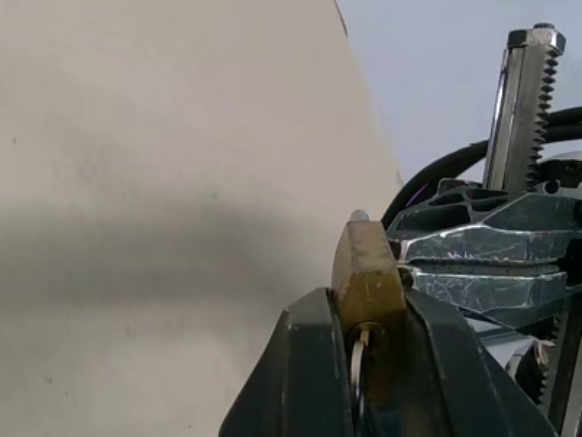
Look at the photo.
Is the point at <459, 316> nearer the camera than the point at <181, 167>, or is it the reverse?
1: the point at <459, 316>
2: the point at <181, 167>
1
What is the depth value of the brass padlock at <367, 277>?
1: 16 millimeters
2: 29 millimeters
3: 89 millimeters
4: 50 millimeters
3
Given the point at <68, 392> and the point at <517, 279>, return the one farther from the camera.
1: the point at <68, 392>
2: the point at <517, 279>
1
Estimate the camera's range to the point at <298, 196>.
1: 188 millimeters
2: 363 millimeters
2
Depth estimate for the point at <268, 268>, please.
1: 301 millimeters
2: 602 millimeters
1
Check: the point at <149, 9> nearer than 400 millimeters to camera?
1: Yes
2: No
1
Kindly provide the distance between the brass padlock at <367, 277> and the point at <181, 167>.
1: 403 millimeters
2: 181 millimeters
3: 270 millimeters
2
